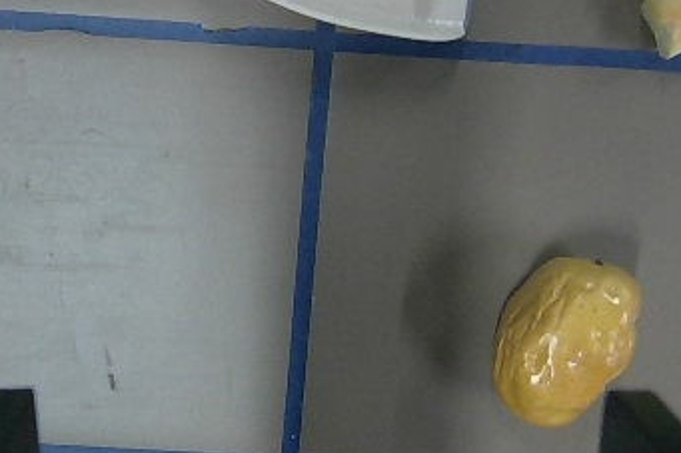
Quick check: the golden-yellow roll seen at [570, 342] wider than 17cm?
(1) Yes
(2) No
(2) No
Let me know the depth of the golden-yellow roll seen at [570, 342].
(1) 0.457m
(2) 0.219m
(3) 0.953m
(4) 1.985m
(1) 0.457m
